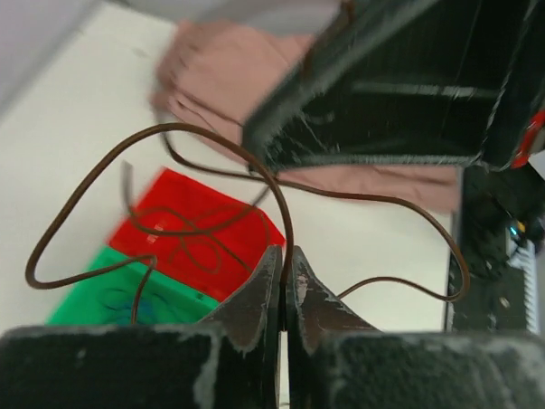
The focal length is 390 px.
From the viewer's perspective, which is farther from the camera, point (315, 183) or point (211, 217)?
point (315, 183)

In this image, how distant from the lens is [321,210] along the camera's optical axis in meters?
0.581

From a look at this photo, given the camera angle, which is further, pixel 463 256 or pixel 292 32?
pixel 292 32

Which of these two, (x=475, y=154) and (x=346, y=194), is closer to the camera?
(x=475, y=154)

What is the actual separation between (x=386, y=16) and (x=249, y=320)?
8.9cm

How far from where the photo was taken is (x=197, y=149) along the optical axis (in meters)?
0.612

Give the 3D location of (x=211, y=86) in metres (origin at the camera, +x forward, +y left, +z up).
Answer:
(0.617, 0.095, 0.186)

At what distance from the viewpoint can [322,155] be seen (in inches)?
4.91

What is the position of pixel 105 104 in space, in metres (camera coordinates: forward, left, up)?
(0.639, 0.269, 0.161)

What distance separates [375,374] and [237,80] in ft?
2.131

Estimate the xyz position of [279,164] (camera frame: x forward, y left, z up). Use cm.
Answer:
(12.1, -0.2, 1.2)

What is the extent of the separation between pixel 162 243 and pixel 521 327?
1.611 feet

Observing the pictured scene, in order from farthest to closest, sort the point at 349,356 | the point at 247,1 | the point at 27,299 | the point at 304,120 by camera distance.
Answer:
1. the point at 247,1
2. the point at 27,299
3. the point at 304,120
4. the point at 349,356

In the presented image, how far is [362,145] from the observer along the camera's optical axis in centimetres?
12.9

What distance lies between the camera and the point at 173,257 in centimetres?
48.6

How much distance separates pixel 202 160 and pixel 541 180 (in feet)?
1.515

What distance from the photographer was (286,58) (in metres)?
0.689

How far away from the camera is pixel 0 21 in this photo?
58.3cm

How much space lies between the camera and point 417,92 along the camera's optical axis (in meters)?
0.125

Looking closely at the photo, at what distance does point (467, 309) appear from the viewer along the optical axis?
1.722 ft

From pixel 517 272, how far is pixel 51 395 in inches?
25.69

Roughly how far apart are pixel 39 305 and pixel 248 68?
1.508 ft

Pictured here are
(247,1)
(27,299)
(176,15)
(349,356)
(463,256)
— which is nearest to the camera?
(349,356)
